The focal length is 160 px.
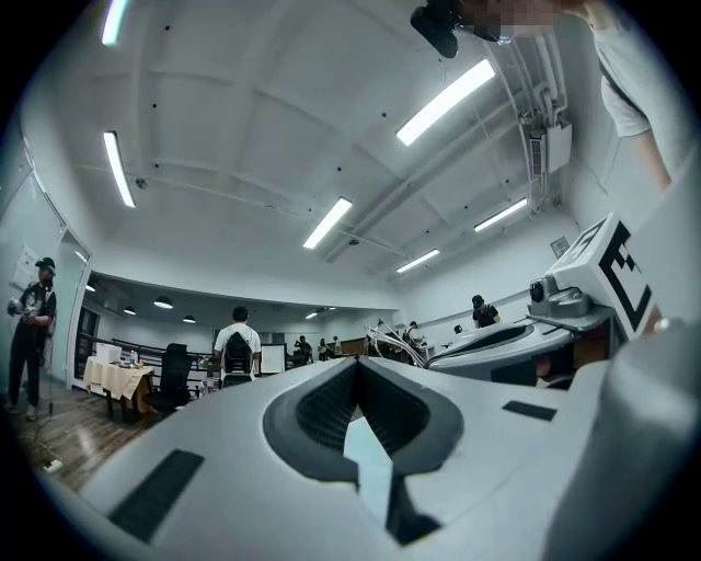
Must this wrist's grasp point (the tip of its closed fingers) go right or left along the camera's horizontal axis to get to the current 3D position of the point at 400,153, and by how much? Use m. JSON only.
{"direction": "right", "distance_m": 0.702}

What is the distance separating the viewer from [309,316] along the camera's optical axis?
554.8 centimetres

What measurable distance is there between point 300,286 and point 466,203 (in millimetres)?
4105

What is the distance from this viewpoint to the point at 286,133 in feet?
5.66

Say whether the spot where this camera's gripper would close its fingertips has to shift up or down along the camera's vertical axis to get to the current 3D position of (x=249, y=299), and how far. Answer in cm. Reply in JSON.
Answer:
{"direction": "down", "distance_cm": 37.5}

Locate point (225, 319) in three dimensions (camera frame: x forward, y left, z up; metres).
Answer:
(5.035, 4.654, -1.509)

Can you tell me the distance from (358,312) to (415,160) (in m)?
4.82

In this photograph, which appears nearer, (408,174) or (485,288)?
(408,174)

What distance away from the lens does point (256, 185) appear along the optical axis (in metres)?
2.35

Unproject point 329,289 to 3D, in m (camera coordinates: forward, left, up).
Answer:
(4.143, 0.613, -0.301)

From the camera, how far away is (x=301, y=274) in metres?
3.81

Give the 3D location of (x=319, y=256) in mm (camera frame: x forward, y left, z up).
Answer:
(4298, 901, 558)

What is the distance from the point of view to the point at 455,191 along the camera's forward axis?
106.00 inches

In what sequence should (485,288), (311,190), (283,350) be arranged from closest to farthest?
(283,350) → (311,190) → (485,288)

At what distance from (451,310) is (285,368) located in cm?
434.1

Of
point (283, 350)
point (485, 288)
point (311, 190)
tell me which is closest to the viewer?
point (283, 350)

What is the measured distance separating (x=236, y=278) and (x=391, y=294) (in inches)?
181.96

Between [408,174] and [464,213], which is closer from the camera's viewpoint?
[408,174]

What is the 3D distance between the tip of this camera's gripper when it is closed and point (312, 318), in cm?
580.4

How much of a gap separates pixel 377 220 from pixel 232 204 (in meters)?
2.86

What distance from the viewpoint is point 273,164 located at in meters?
2.12

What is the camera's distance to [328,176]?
2459 mm

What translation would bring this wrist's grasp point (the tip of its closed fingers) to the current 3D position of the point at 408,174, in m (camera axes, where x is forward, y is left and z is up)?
(2.328, -0.907, 1.787)

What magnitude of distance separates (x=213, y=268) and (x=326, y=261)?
8.803 feet

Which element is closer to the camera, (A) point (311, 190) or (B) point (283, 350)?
(B) point (283, 350)

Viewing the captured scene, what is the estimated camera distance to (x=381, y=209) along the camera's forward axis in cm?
306.4

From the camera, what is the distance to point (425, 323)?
15.876 feet
